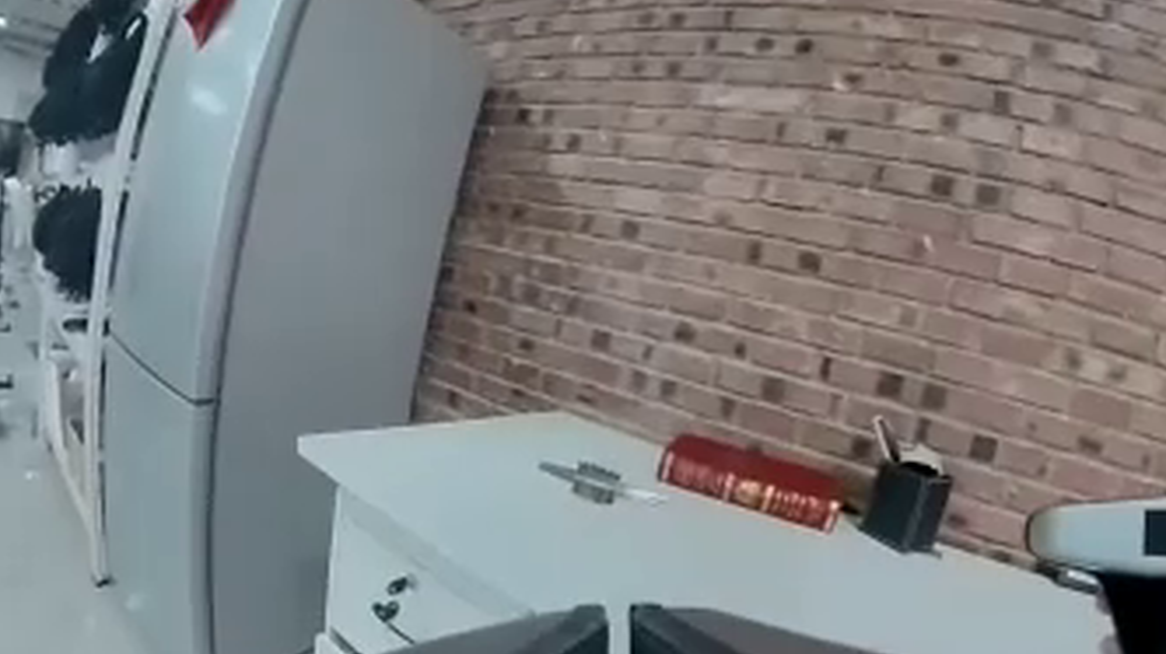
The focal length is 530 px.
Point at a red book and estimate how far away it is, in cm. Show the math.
Pixel: (695, 463)
Edges: (663, 451), (837, 506)
Size in the image = √((837 − 663)² + (506 − 451)²) = 182 px
Actual size ≈ 26.4 cm
Depth = focal length × actual size / size in the image = 530 × 26.4 / 182 = 76.9 cm
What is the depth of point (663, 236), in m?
1.01
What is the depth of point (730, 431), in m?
0.95
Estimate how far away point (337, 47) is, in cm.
79.3
